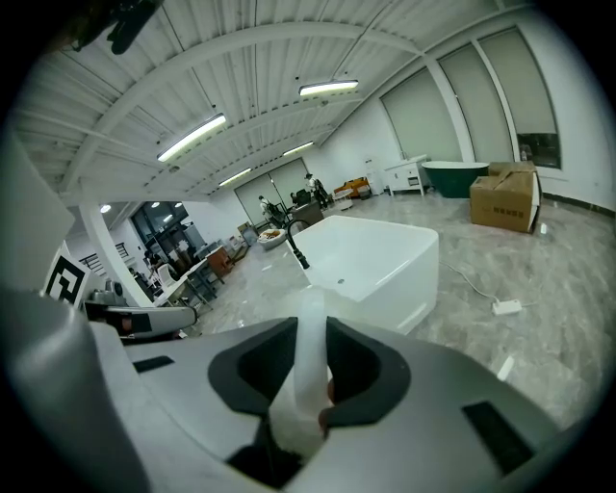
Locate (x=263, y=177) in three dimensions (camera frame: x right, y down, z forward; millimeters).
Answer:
(-2121, -3100, 5895)

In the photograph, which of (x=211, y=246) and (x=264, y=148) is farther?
(x=211, y=246)

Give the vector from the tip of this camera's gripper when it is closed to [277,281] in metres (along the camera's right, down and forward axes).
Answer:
(-0.515, 0.473, 2.090)

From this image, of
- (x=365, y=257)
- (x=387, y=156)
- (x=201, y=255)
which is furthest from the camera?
(x=201, y=255)

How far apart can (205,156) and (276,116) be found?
6.210 feet

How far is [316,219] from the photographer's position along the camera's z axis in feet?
9.230

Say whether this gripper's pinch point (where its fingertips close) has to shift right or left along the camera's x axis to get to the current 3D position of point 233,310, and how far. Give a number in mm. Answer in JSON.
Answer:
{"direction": "left", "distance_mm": 1195}

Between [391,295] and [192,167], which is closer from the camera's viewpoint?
[391,295]

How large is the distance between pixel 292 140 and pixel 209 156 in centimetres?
278.3

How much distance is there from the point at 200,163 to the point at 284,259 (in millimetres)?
3195

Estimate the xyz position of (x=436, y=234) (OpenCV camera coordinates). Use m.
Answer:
(0.679, -0.072, 0.645)

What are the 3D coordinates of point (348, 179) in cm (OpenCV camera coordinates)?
(150.7, -273.6, 542.7)

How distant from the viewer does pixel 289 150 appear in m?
4.547

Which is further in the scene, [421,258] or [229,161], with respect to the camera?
[229,161]

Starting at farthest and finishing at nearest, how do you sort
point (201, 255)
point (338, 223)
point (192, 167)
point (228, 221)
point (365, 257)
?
1. point (228, 221)
2. point (201, 255)
3. point (192, 167)
4. point (338, 223)
5. point (365, 257)

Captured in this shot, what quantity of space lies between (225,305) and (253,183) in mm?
5337

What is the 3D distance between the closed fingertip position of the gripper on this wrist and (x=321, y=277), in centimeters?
70.2

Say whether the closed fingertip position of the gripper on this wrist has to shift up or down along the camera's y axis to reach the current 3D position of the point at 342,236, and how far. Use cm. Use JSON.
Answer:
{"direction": "up", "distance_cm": 19.5}

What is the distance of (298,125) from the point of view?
3.436m

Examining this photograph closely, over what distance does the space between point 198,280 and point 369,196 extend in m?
5.149

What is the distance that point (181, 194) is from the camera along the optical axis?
351.9 cm

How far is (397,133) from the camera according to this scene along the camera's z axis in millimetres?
2735

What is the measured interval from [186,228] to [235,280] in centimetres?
469.4

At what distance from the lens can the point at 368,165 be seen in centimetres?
401.5

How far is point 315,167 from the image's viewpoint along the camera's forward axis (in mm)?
6134

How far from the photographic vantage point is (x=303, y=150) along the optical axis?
5939 millimetres

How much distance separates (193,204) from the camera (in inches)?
202.80
